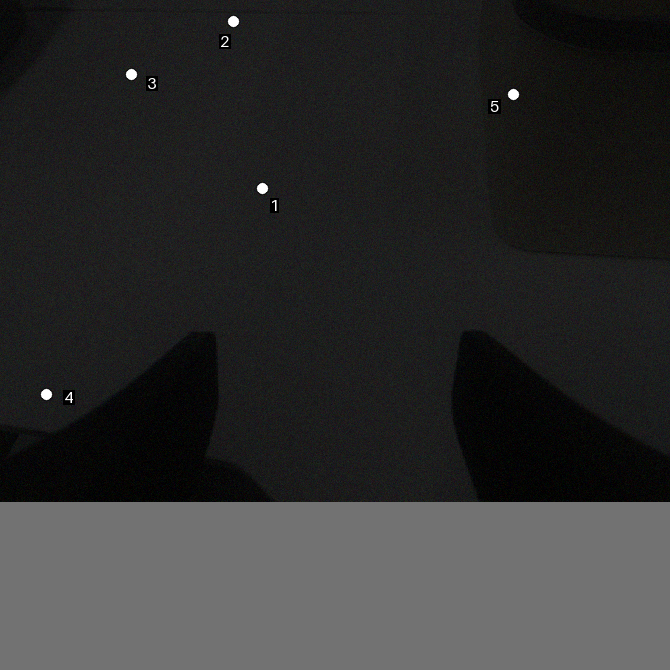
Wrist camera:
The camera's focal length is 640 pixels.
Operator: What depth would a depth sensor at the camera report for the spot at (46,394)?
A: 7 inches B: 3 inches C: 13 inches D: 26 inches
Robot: C: 13 inches
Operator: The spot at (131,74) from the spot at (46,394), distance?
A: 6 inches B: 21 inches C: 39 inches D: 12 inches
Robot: D: 12 inches
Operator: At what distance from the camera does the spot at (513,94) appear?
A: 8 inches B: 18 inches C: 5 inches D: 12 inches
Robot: D: 12 inches
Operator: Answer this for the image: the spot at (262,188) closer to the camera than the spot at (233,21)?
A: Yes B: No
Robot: A: Yes
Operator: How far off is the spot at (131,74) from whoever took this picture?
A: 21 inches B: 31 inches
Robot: A: 21 inches
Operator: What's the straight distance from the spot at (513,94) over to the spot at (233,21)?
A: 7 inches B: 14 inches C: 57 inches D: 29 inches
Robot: B: 14 inches
